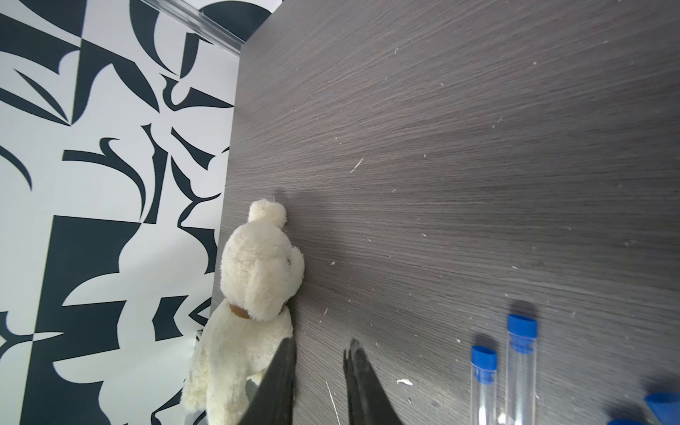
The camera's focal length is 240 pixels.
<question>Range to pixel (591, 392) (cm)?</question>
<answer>It's roughly 13.8 centimetres from the lens.</answer>
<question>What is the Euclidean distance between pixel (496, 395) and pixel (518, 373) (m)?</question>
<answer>They're about 0.023 metres apart.</answer>
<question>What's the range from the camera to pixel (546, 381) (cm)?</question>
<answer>15.2 centimetres or so.</answer>
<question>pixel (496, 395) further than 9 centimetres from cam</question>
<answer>Yes</answer>
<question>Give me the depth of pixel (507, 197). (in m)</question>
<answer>About 0.178 metres from the camera.</answer>
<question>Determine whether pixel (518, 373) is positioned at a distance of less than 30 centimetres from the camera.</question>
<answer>Yes</answer>
